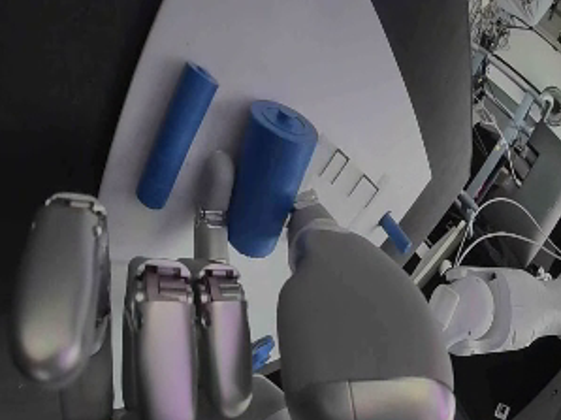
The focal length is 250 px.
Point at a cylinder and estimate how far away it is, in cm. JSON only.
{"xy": [279, 144], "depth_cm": 9.6}
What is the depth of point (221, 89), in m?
0.101
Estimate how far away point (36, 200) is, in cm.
8.9
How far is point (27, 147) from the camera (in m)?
0.076
